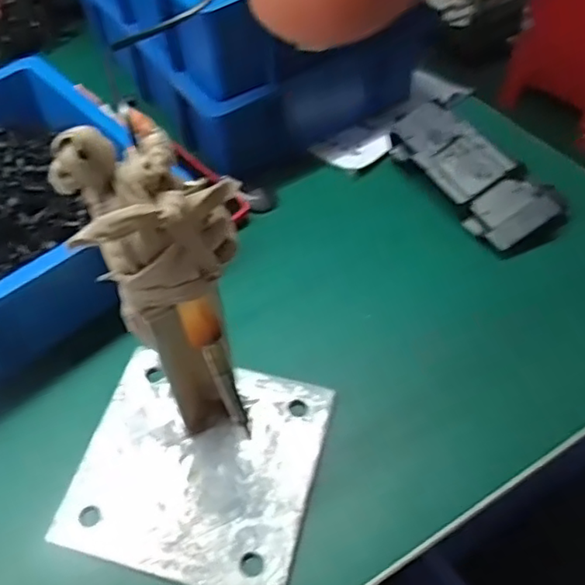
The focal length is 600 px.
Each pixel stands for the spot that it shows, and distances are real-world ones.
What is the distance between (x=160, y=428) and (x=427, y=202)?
40.8cm

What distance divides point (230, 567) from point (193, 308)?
21.2 centimetres

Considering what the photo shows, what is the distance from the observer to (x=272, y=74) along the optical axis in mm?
652

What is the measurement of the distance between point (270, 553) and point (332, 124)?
528mm

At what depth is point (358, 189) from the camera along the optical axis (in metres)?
0.79

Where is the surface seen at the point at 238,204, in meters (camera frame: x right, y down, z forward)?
(-0.062, -0.095, 0.672)

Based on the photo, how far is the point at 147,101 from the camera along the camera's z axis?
2.699 feet

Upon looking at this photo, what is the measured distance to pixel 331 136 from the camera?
774mm

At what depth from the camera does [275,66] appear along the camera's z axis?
650 millimetres

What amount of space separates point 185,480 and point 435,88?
0.56 meters

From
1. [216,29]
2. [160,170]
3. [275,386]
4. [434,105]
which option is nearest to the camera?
[160,170]

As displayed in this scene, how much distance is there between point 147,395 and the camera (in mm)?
539

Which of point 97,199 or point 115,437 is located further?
point 115,437

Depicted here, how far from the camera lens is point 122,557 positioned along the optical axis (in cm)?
44.1

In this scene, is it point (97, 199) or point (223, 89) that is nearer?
point (97, 199)

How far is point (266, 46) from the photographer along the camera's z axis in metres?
0.64

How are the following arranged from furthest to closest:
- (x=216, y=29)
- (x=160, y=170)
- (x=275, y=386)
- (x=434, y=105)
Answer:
(x=434, y=105)
(x=216, y=29)
(x=275, y=386)
(x=160, y=170)

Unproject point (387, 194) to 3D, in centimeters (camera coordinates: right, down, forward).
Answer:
(11.3, -11.7, 76.1)

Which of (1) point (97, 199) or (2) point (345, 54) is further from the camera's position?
(2) point (345, 54)

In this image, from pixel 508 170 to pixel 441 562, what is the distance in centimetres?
46.4

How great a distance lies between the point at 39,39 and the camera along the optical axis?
3.113 ft

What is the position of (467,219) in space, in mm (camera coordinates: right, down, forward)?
(184, -75, 670)

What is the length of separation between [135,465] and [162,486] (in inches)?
1.33
